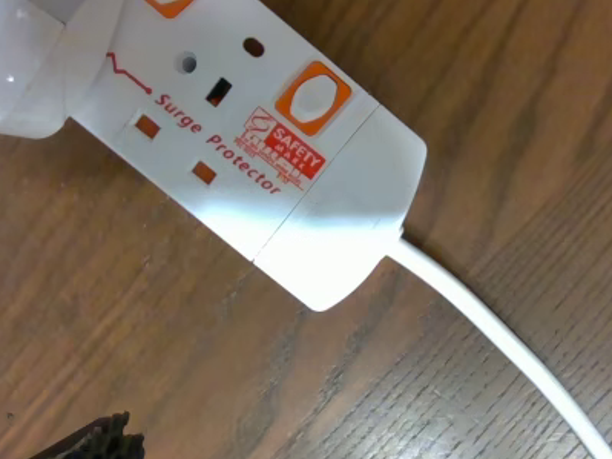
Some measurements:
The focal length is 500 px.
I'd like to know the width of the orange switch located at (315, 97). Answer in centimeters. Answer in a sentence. To grasp the orange switch located at (315, 97), the gripper must open about 2.1cm.
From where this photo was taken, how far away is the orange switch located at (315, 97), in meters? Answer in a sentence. The orange switch located at (315, 97) sits 0.153m from the camera.
